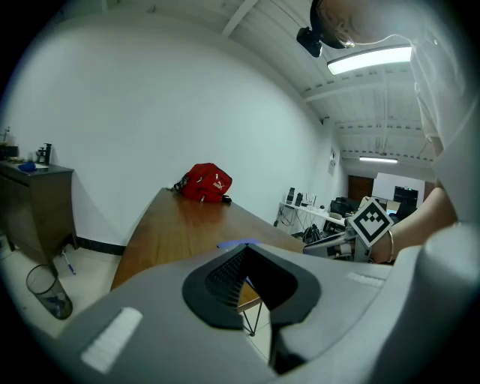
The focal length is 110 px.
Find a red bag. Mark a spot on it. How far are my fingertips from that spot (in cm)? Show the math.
Where the fingertips would meet: at (249, 243), depth ≈ 11.0 cm
Red bag: at (205, 183), depth ≈ 78.4 cm
Ahead = object depth − fingertip depth = 78.4 − 11.0 = 67.4 cm
Right of the fingertips ≈ -26.7 cm
Down from the fingertips ≈ -10.8 cm
Total distance = √(ahead² + right² + down²) = √(67.4² + (-26.7)² + (-10.8)²) = 73.3 cm
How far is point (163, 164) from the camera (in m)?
0.798
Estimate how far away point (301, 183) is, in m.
1.864
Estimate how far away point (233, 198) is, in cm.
120.4
